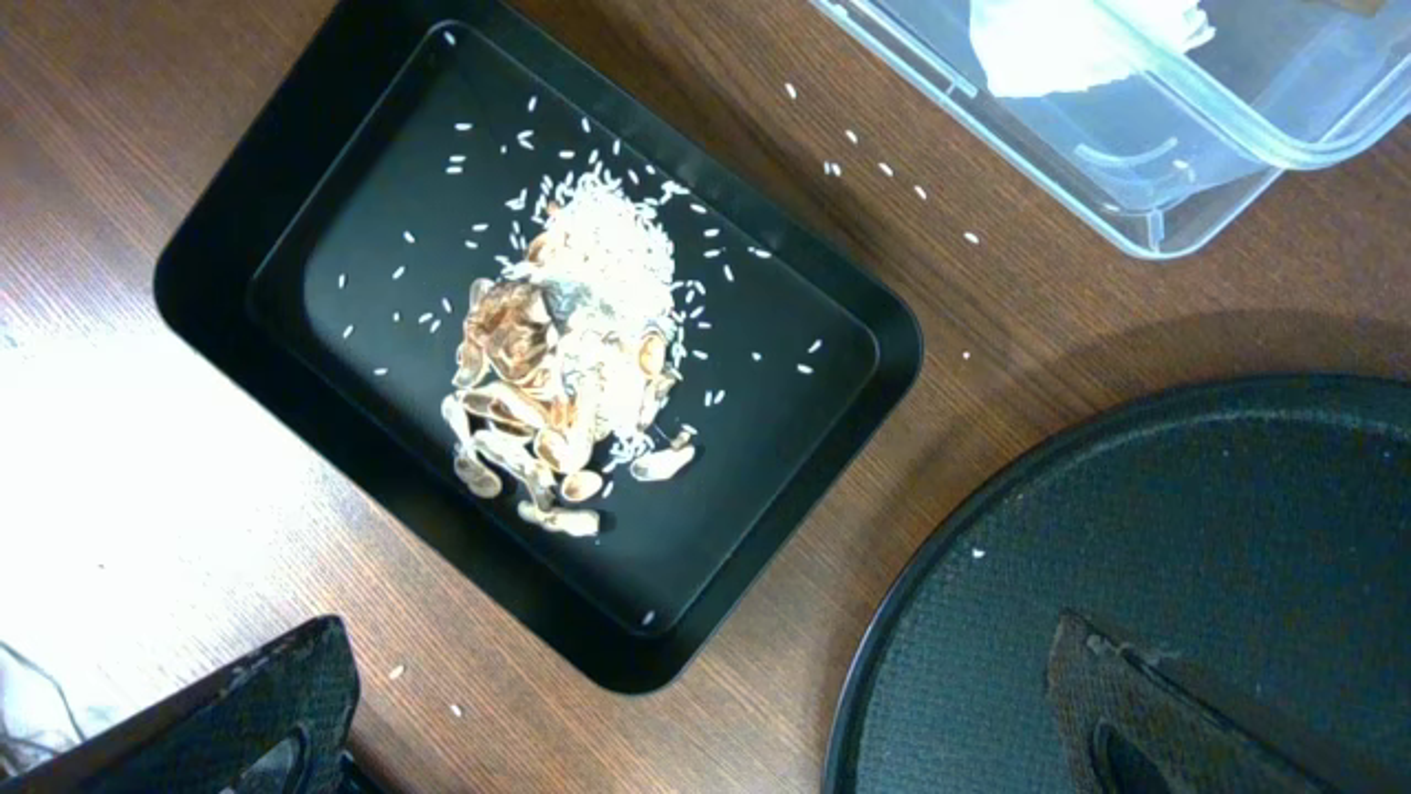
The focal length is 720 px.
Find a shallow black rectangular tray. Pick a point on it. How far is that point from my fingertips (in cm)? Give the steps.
Where the fingertips would meet: at (700, 651), depth ~ 9.5 cm
Shallow black rectangular tray: at (336, 188), depth ~ 32.5 cm
Ahead = object depth - fingertip depth = 32.5 - 9.5 = 23.0 cm
Right of the fingertips ~ -16.9 cm
Down from the fingertips ~ -13.0 cm
Total distance = sqrt(ahead**2 + right**2 + down**2) = sqrt(23.0**2 + (-16.9)**2 + (-13.0)**2) = 31.4 cm
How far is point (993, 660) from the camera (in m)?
0.298
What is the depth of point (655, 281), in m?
0.310
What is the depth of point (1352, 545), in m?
0.286
